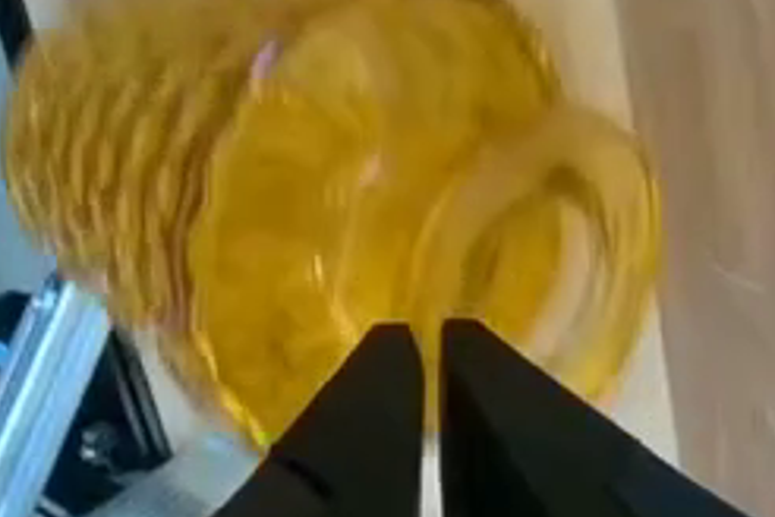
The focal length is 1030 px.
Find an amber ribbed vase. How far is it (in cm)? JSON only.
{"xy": [278, 212], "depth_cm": 13.8}
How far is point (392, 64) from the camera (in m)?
0.14
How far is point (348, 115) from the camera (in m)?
0.14
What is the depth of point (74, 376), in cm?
30.4
